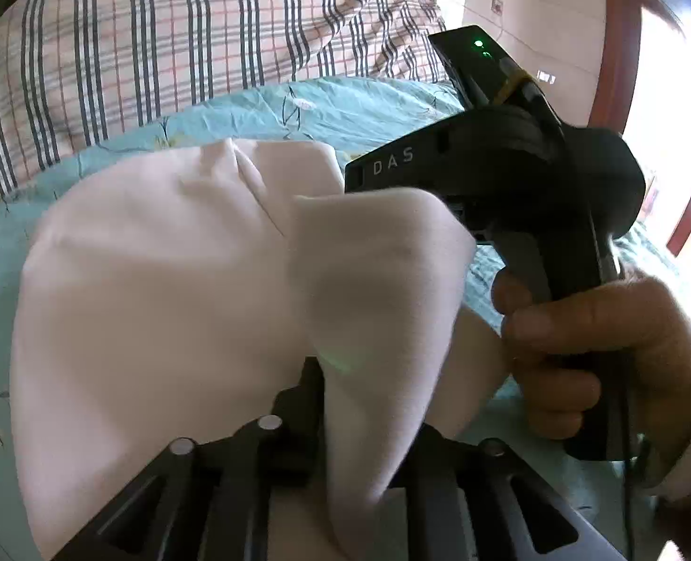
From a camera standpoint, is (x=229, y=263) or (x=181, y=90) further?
(x=181, y=90)

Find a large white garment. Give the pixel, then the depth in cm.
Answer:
(154, 283), 13.3 cm

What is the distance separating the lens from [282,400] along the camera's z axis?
8.9 cm

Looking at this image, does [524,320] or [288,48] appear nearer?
[524,320]

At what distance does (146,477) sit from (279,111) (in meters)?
0.408

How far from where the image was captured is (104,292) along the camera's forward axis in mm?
122

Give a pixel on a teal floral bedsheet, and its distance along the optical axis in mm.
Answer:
[258, 113], 329 mm

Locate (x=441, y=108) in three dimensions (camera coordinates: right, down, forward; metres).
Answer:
(0.182, -0.324, 0.457)

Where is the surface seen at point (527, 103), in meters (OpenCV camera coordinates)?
(0.070, -0.068, 0.080)

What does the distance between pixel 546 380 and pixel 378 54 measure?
1.968ft

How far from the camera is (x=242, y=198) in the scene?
0.589 feet

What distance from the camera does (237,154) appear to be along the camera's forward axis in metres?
0.199

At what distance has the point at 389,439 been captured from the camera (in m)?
0.066

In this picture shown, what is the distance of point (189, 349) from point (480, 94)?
17.5cm

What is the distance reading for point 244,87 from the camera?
34.8cm

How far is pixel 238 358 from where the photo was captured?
125mm

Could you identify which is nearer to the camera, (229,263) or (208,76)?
(229,263)

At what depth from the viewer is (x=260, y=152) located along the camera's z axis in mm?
208

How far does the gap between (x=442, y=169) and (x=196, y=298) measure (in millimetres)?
127
